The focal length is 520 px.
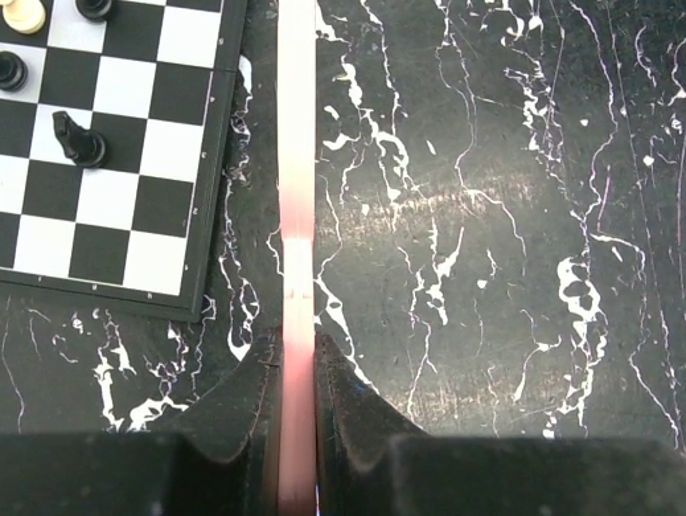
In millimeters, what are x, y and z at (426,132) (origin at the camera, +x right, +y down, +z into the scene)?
(54, -82, 350)

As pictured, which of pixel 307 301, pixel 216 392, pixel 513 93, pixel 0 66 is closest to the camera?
pixel 216 392

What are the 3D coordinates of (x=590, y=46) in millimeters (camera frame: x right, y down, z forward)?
(163, -139, 358)

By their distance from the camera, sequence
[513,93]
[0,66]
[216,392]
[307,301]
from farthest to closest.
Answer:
1. [513,93]
2. [0,66]
3. [307,301]
4. [216,392]

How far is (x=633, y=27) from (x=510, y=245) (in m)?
0.17

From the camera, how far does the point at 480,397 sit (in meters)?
0.34

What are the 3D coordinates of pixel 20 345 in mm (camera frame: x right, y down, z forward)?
(-216, 59, 328)

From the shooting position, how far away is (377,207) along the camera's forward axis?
345mm

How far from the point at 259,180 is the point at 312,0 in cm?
20.8

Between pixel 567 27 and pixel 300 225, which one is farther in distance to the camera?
pixel 567 27

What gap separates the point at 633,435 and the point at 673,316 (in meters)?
0.08

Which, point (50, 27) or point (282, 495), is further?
point (50, 27)

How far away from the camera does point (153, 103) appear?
1.052 ft

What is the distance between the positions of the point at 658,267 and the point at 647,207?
0.04 meters

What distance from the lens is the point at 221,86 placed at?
0.32 metres

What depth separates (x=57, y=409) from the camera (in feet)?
1.07

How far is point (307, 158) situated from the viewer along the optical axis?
13.4 cm

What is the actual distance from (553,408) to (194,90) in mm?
308

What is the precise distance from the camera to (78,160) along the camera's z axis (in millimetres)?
297

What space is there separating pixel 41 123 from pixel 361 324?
0.24 meters

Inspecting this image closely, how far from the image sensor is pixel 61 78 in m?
0.32

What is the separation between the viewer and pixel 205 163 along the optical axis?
32.1 cm
